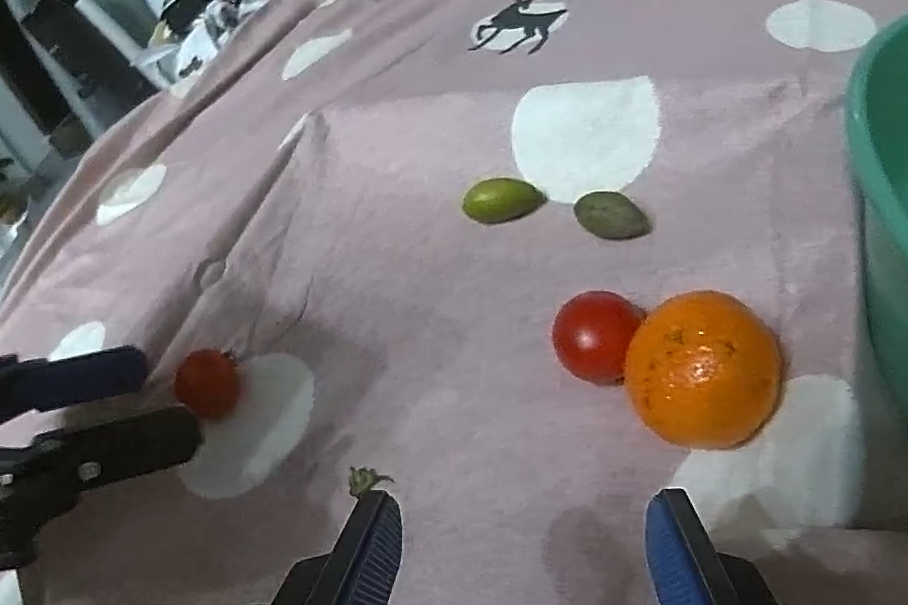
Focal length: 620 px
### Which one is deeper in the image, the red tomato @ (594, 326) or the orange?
The red tomato

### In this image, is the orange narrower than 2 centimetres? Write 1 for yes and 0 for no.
0

